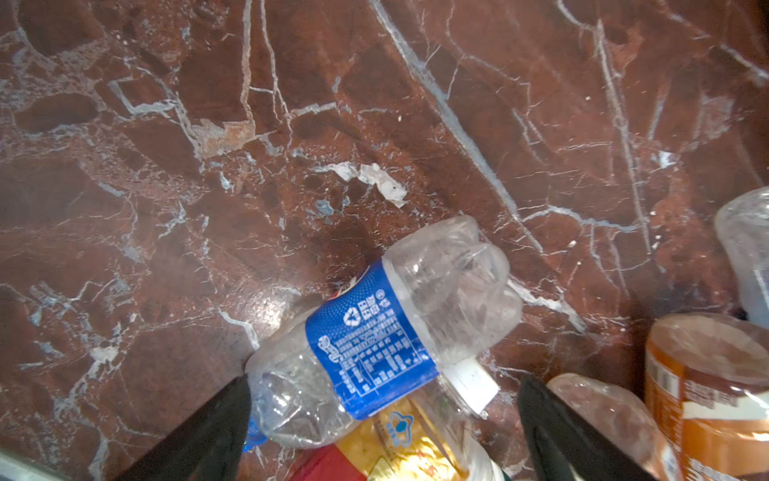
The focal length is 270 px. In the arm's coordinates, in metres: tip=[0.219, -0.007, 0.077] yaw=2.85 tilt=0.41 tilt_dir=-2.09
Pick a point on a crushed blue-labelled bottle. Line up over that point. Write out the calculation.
Crushed blue-labelled bottle: at (371, 346)
Spot straight below the gripper: (376, 367)
Offset right in the picture ≈ -0.003 m
Offset up in the picture ≈ 0.009 m
Picture right, in the arm's axes = (cos(yaw), sin(yaw)) = (cos(2.85), sin(2.85)) = (-0.958, 0.287)
Picture up, in the arm's axes = (-sin(yaw), cos(yaw)) = (-0.287, -0.958)
Move = offset right × picture right + offset up × picture up = -0.003 × (-0.958, 0.287) + 0.009 × (-0.287, -0.958) = (0.000, -0.009) m
Target = tip + move = (0.219, -0.007) + (0.000, -0.009) = (0.219, -0.016) m
Distance to move = √(0.000² + (-0.009)²) = 0.009 m
Already lined up (within 0.02 m)? 0.009 < 0.02, so yes
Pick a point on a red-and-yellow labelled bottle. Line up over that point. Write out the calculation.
Red-and-yellow labelled bottle: at (399, 450)
Spot straight below the gripper: (376, 367)
Offset right in the picture ≈ 0.011 m
Offset up in the picture ≈ -0.039 m
Picture right, in the arm's axes = (cos(yaw), sin(yaw)) = (cos(2.85), sin(2.85)) = (-0.958, 0.287)
Picture up, in the arm's axes = (-sin(yaw), cos(yaw)) = (-0.287, -0.958)
Move = offset right × picture right + offset up × picture up = 0.011 × (-0.958, 0.287) + (-0.039) × (-0.287, -0.958) = (0.001, 0.041) m
Target = tip + move = (0.219, -0.007) + (0.001, 0.041) = (0.220, 0.034) m
Distance to move = √(0.001² + 0.041²) = 0.041 m
Already lined up (within 0.02 m)? 0.041 ≥ 0.02, so no
